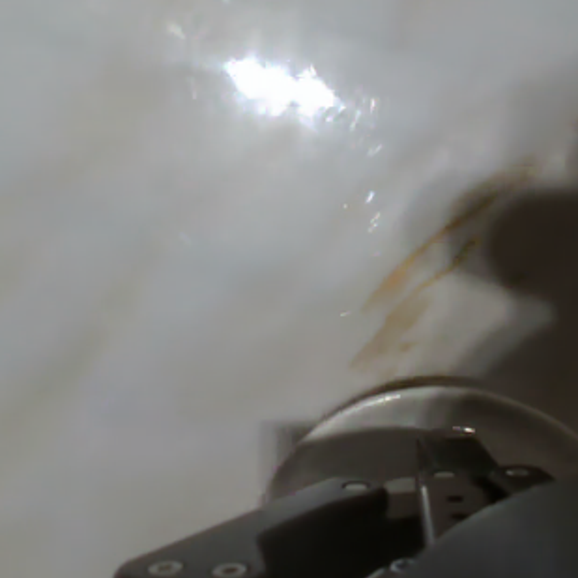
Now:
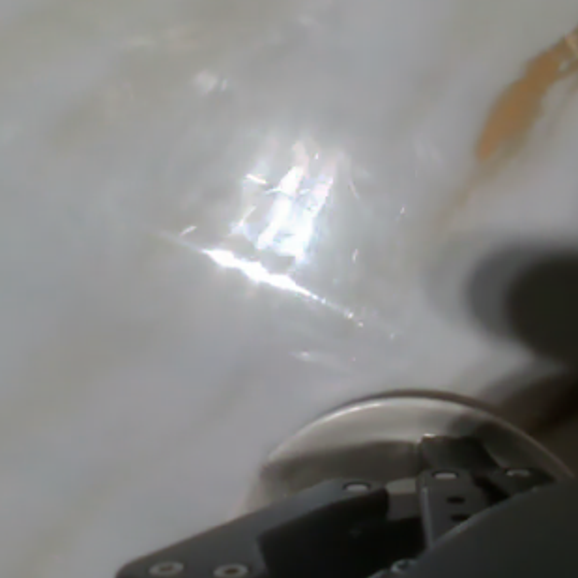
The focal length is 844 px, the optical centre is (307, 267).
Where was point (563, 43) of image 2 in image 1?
out of view
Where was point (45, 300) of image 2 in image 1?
[80, 45]
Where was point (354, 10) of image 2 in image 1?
out of view
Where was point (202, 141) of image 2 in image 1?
out of view
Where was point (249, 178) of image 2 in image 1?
out of view
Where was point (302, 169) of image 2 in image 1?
out of view
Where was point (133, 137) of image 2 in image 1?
out of view
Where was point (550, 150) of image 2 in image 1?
out of view
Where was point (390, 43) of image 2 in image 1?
out of view
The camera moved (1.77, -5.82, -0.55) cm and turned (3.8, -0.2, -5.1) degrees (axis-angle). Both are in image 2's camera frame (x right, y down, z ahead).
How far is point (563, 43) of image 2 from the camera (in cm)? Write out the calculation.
Same point in image 1: out of view, so can't triangulate
Depth ~ 22.0 cm
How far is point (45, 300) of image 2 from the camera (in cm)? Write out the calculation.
Same point in image 1: (80, 45)
Lens distortion: small
With the camera's turn undone = (80, 45) rotated by (-3.8, 0.2, 5.1) degrees = (105, 85)
Shift in y = 85 - 300 = -215 px
Pixels from centre = 85 - 267 = -182 px
Depth = (focal length * move down - pixels from centre * move ahead) / shift = (844 * (-5.82) - (-182) * (-0.55)) / (-215) = (-4912.08 - 100.1) / (-215) = -5012.18 / (-215) = 23.3 cm
